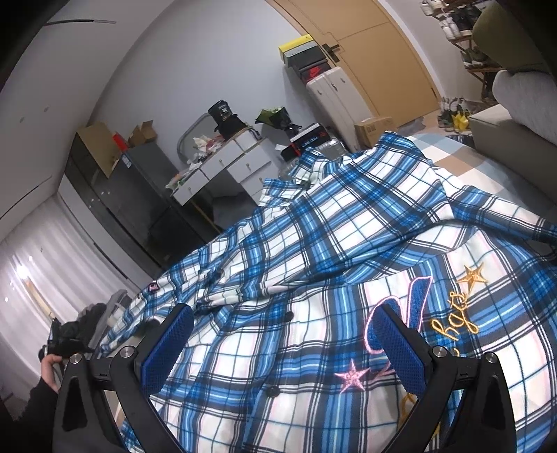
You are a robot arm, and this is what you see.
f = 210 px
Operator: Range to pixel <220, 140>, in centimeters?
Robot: About 158.2 centimeters from the camera.
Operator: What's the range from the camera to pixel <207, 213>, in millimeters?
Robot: Approximately 2019 millimeters.
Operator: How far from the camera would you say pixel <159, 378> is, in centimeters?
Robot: Roughly 6.3 centimeters.
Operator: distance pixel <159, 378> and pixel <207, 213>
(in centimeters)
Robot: roughly 210.7 centimeters
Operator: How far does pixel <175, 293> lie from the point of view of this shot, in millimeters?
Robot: It's roughly 411 millimeters from the lens.
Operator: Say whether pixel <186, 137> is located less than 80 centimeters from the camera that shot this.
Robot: no
